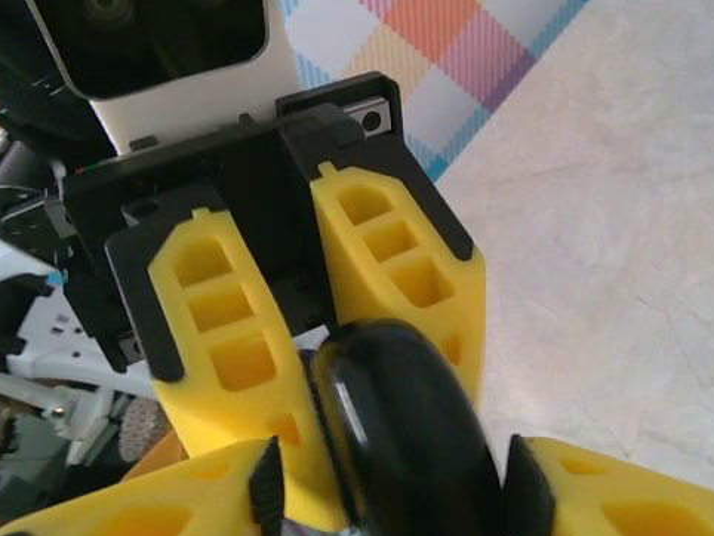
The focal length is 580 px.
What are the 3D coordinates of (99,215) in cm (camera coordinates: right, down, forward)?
(-5.8, -1.2, 13.4)

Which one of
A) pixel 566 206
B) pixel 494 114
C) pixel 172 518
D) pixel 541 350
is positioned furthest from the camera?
pixel 494 114

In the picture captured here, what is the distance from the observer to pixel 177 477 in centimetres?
7.8

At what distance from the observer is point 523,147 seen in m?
0.616

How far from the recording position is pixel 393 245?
0.408 ft

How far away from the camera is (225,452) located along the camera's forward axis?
0.085 m

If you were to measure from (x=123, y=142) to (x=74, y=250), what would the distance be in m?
0.032

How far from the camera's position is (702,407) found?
356mm

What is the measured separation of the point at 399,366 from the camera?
0.093 meters

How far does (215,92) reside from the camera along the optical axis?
0.142m

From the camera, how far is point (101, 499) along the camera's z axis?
0.073 m

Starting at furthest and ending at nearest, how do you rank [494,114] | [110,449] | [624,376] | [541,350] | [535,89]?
[110,449] → [494,114] → [535,89] → [541,350] → [624,376]

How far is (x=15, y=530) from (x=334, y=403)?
0.147 ft

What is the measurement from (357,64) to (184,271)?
622 mm

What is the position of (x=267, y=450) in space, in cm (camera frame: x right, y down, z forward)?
(-1.3, 2.7, 8.7)

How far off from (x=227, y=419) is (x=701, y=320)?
0.379 meters

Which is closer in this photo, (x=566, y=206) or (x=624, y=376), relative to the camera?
(x=624, y=376)

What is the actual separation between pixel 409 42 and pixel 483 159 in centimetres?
16.8

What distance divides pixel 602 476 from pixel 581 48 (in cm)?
63.4

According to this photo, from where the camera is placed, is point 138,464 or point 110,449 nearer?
point 138,464

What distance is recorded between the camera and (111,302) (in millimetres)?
161

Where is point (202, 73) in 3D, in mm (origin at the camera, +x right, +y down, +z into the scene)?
(-33, -42, 125)

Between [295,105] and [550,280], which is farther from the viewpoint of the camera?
[550,280]
